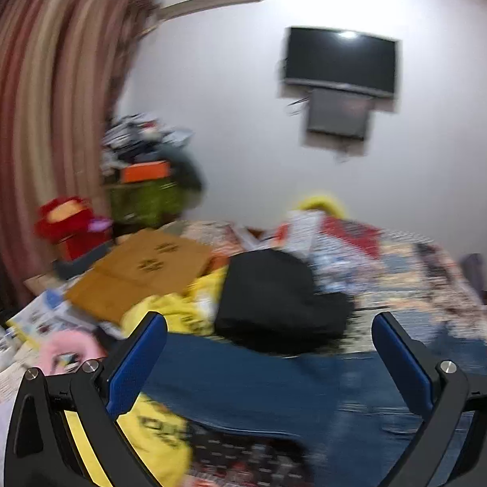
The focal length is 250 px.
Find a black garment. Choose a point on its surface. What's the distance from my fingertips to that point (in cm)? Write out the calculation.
Where the fingertips would meet: at (268, 308), depth ≈ 13.1 cm
Black garment: at (271, 310), depth ≈ 40.5 cm
Forward = object depth − fingertip depth = 40.5 − 13.1 = 27.4 cm
Right of the fingertips ≈ 0.4 cm
Down from the fingertips ≈ 7.8 cm
Total distance = √(forward² + right² + down²) = √(27.4² + 0.4² + 7.8²) = 28.5 cm
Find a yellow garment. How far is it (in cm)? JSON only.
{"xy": [156, 433], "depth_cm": 22.7}
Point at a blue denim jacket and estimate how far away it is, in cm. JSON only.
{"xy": [342, 406], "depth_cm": 27.5}
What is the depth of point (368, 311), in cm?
52.0
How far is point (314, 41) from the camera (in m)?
1.13
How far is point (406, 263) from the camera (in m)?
0.73
